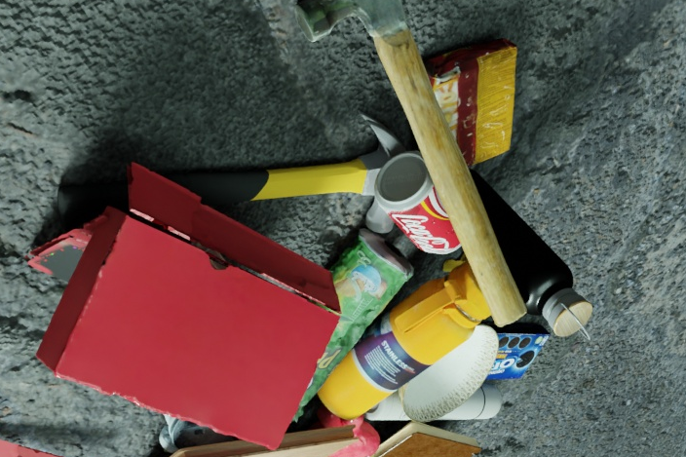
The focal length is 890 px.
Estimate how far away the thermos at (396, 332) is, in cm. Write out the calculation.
Edges: (324, 404), (478, 286)
True size across the view ≈ 21.0 cm
Size in the image = √((478 − 324)² + (404 − 286)²) = 194 px
Depth = focal length × true size ÷ size in the image = 890 × 21.0 ÷ 194 = 96.3 cm
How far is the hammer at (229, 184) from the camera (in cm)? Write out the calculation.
Edges: (62, 225), (403, 146)
True size across the view ≈ 30.9 cm
Size in the image = √((403 − 62)² + (225 − 146)²) = 350 px
Depth = focal length × true size ÷ size in the image = 890 × 30.9 ÷ 350 = 78.6 cm
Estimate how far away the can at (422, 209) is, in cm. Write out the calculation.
Edges: (395, 155), (439, 254)
True size across the view ≈ 10.3 cm
Size in the image = √((439 − 395)² + (254 − 155)²) = 108 px
Depth = focal length × true size ÷ size in the image = 890 × 10.3 ÷ 108 = 84.9 cm
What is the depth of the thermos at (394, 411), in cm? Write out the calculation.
Edges: (366, 414), (503, 401)
True size across the view ≈ 17.8 cm
Size in the image = √((503 − 366)² + (414 − 401)²) = 138 px
Depth = focal length × true size ÷ size in the image = 890 × 17.8 ÷ 138 = 114.8 cm
